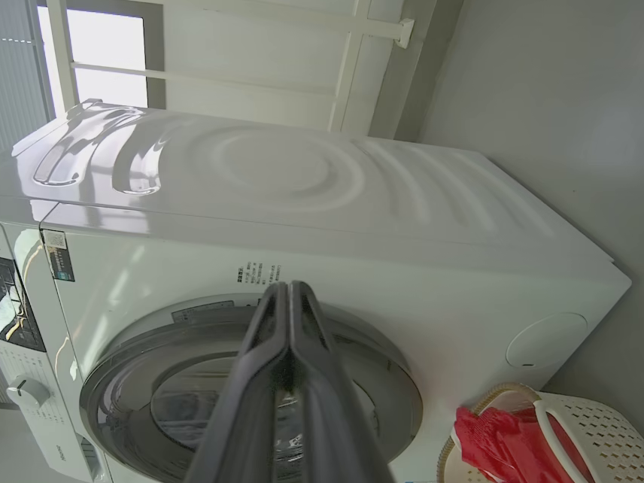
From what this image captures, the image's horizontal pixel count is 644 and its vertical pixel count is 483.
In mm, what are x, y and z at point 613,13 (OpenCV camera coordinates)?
(424, -333, 560)

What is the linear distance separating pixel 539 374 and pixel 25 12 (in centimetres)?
173.8

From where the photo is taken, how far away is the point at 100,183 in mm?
428

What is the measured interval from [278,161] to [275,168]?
0.027 meters

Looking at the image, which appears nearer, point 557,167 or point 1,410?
point 557,167

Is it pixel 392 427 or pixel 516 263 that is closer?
pixel 516 263

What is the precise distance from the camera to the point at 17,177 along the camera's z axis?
0.400m

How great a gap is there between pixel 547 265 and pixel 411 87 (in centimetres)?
78.4

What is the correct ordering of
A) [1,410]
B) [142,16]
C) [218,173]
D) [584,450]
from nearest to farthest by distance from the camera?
[584,450], [218,173], [142,16], [1,410]

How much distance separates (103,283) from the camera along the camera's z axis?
398 millimetres

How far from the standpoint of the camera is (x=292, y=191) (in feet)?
1.661

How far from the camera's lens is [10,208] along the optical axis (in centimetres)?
35.5

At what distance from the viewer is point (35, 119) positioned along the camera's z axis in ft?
4.146

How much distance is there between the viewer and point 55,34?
990 mm

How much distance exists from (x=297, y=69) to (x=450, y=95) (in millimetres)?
482

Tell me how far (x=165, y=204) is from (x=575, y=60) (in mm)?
679

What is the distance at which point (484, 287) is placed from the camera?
1.505 feet

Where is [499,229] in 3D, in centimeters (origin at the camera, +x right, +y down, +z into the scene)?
(23.4, -1.7, 52.1)

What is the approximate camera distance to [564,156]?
2.108 ft

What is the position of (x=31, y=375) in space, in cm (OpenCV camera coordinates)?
(-42.1, 19.7, 48.5)

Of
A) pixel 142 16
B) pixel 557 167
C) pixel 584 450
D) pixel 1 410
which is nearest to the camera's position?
pixel 584 450

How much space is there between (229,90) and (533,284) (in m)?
1.068

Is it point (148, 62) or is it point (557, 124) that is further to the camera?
point (148, 62)
